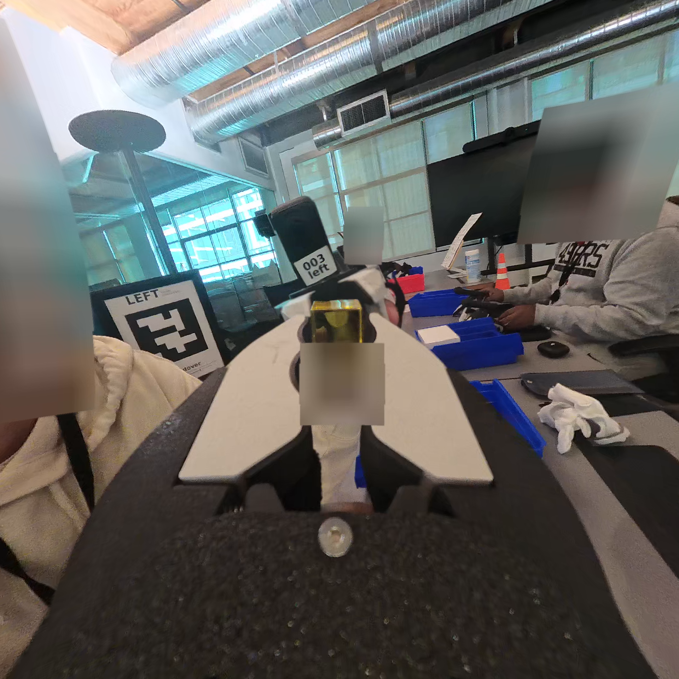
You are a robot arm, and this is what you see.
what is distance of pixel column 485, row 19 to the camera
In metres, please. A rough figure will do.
2.5 meters.
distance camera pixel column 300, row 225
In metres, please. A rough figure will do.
0.3 meters.
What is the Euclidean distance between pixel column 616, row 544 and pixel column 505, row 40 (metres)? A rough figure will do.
5.4 meters.
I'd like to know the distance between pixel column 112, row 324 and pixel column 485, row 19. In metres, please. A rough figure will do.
3.7 meters.
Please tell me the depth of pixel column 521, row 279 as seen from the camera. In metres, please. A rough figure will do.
4.2 meters.
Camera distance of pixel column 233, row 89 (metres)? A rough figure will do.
3.0 meters.
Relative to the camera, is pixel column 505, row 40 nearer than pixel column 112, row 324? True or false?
False.
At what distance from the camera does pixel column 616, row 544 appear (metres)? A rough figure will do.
0.4 meters.
